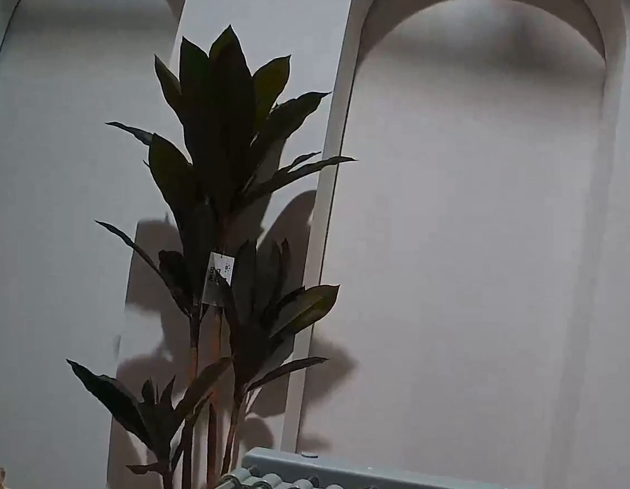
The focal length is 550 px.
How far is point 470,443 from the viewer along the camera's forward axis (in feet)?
5.070

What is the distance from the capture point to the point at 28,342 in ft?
6.110

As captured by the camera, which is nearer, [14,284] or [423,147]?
[423,147]

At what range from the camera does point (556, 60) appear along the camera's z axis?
1688 mm

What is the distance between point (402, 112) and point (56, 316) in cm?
126.7

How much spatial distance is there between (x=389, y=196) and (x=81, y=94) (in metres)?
1.073

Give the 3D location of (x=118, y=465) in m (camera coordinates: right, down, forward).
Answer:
(-0.581, 0.605, 1.558)

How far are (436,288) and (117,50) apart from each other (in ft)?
4.270

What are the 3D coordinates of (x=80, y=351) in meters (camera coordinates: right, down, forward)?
(-0.754, 0.320, 1.815)

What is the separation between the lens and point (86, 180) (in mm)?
1907

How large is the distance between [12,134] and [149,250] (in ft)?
2.607

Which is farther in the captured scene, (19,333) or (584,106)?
(19,333)

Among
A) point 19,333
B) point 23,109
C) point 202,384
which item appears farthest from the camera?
point 23,109

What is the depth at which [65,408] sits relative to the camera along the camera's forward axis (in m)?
1.796

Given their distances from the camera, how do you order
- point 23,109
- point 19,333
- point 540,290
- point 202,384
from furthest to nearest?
point 23,109 > point 19,333 > point 540,290 > point 202,384

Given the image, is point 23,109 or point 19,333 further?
point 23,109

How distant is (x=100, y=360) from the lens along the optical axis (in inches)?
70.63

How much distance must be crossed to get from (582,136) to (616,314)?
1.961ft

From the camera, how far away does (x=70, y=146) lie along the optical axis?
6.374 feet

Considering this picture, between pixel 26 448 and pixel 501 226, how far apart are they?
5.550 ft

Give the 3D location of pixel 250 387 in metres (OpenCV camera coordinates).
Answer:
(-0.186, 0.368, 1.473)

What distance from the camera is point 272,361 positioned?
4.896 ft

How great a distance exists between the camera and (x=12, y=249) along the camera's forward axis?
1.931m
